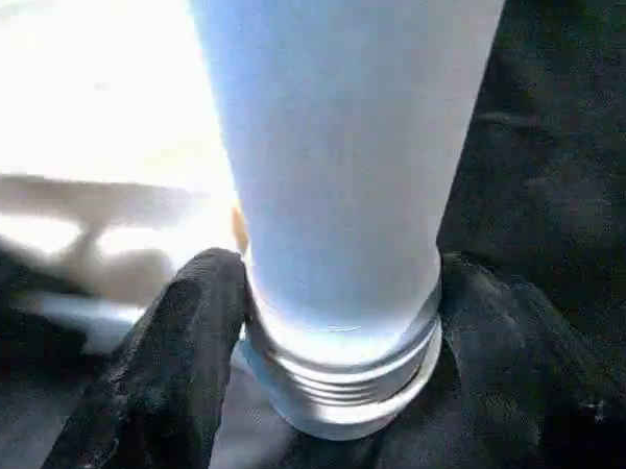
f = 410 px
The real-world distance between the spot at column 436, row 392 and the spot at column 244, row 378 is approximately 6.7 cm.
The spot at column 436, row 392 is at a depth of 14.2 cm.
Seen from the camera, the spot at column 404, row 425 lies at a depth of 13.6 cm.
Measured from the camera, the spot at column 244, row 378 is 14.5 cm away.
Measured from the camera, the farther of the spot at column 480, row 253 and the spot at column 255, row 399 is the spot at column 480, row 253.
